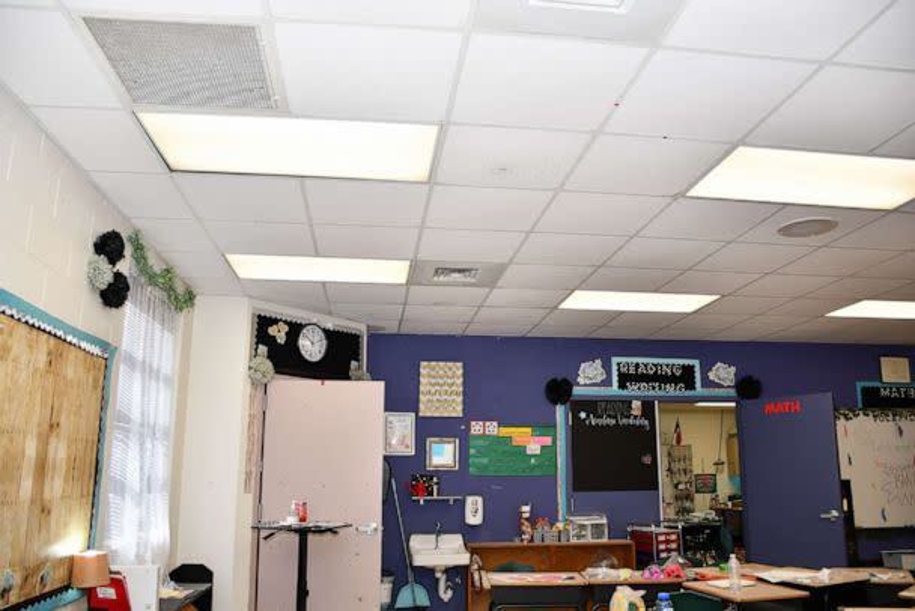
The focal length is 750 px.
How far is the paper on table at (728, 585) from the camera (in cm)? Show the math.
Endpoints: (706, 583), (756, 583)
Real span ≈ 34.6 cm
Span in pixels = 756 − 706 = 50 px
Distance from the camera = focal length × real span ÷ span in pixels = 750 × 34.6 ÷ 50 = 519.0 cm
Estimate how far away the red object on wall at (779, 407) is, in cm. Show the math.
Endpoints: (763, 408), (801, 405)
Real span ≈ 39.8 cm
Span in pixels = √((801 − 763)² + (408 − 405)²) = 38 px
Distance from the camera = focal length × real span ÷ span in pixels = 750 × 39.8 ÷ 38 = 785.5 cm
